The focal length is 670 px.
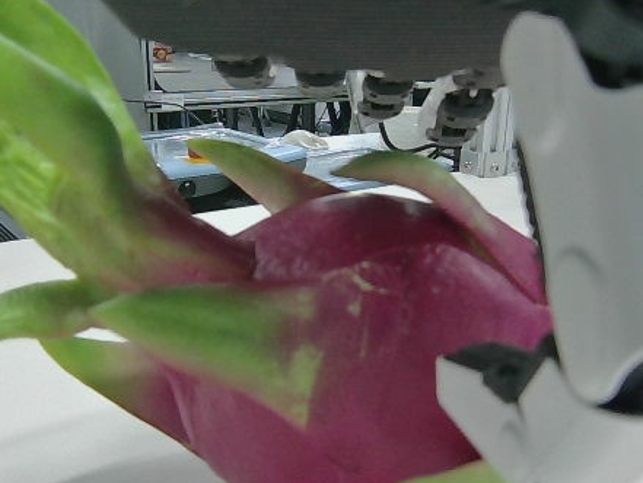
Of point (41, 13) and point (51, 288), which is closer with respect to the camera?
point (51, 288)

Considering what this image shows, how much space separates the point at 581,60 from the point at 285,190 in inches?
5.74

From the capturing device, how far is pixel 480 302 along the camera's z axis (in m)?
0.160

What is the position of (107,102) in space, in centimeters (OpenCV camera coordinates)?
(-5.8, -3.7, 18.1)

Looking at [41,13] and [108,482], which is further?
[108,482]

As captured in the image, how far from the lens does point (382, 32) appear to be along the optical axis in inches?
3.75

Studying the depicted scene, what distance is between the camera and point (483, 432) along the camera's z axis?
0.106m

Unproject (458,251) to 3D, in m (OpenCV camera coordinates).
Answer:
(0.033, 0.002, 0.164)

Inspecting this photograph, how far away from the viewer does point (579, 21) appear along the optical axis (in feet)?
0.233

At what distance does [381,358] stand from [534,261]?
54 mm

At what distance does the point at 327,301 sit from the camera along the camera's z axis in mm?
149

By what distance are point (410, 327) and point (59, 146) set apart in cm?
8.6

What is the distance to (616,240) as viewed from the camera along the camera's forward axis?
71mm

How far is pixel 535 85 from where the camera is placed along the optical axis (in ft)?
0.256

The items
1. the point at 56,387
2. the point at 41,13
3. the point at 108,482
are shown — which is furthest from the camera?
the point at 56,387

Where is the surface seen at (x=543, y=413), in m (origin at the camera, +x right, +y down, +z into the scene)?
(0.029, 0.022, 0.088)

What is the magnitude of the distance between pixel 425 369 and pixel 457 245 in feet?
0.111

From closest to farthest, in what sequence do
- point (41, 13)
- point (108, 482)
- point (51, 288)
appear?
1. point (51, 288)
2. point (41, 13)
3. point (108, 482)

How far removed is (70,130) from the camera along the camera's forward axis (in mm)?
143

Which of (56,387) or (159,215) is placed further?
(56,387)

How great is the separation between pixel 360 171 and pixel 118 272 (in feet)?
0.206

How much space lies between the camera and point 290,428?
0.151 meters
